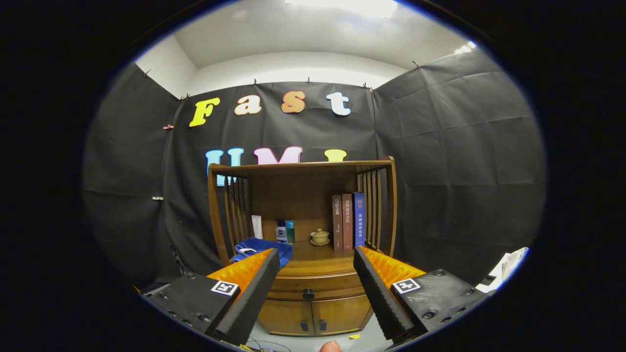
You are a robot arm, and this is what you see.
Pixel 362,118 — depth?
A. 123 cm
B. 233 cm
A
pixel 339,271 vs pixel 427,187, which is further away
A. pixel 427,187
B. pixel 339,271
A
How far into the scene is pixel 278,208, counting from the camera?
A. 163 cm
B. 75 cm
C. 356 cm
D. 34 cm
B
How far is pixel 304,231 from me, looking through this camera?
A. 50 cm
B. 75 cm
B
From this vantage point, how far off is pixel 298,112?
A. 115 cm
B. 67 cm
A
In the actual world, pixel 278,208 is how far from pixel 298,112?
A. 62 cm
B. 88 cm
C. 126 cm
B
Say whether pixel 414,189 is located less than 56 cm from the camera that shot this.
A. No
B. Yes
A
need distance pixel 362,118 to pixel 414,189
A. 36 cm
B. 80 cm
B
